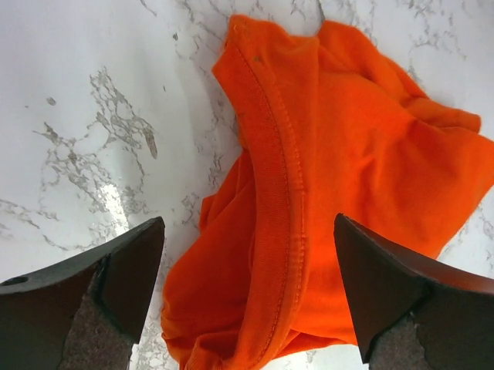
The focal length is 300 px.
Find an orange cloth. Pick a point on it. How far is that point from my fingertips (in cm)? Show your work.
Where the fingertips would meet: pixel (248, 224), depth ≈ 14.9 cm
Orange cloth: pixel (342, 134), depth ≈ 19.6 cm
Ahead = object depth − fingertip depth = 19.6 − 14.9 = 4.7 cm
Right of the fingertips ≈ 6.1 cm
Down from the fingertips ≈ -5.2 cm
Distance = √(ahead² + right² + down²) = √(4.7² + 6.1² + (-5.2)²) = 9.3 cm
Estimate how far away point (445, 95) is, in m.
0.25
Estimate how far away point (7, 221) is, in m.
0.18
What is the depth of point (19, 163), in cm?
18.0
